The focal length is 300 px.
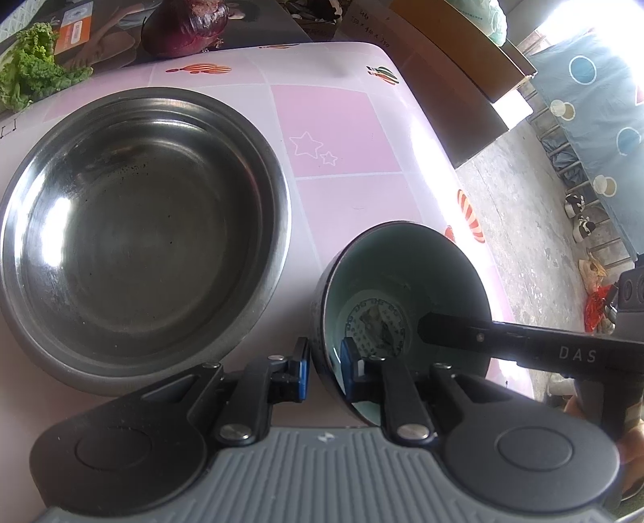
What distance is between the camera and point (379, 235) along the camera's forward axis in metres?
0.16

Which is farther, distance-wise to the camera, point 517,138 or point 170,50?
point 517,138

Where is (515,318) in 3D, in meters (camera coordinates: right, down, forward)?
(0.734, 0.168, 0.976)

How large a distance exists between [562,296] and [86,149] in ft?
5.71

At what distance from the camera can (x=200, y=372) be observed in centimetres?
8.4

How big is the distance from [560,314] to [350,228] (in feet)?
4.89

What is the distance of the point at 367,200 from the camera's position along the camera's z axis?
0.23 m

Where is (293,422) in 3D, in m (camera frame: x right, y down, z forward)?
(-0.019, 0.089, 0.164)

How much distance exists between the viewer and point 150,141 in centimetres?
15.0

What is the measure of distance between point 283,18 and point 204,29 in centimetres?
19.1

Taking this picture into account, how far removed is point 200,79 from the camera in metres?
0.20

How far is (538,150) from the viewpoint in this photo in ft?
5.05

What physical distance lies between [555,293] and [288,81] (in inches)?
59.85

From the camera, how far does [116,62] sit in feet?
0.74

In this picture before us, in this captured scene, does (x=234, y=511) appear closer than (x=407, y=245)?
Yes

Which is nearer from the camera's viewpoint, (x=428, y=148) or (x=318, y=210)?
(x=318, y=210)

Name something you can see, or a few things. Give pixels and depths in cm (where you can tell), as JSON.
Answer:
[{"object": "red onion", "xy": [186, 24]}, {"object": "large round stainless steel basin", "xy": [136, 229], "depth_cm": 15.5}, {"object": "pink balloon-print tablecloth", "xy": [333, 128], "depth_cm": 23.3}]

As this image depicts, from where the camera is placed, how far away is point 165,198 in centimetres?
16.3
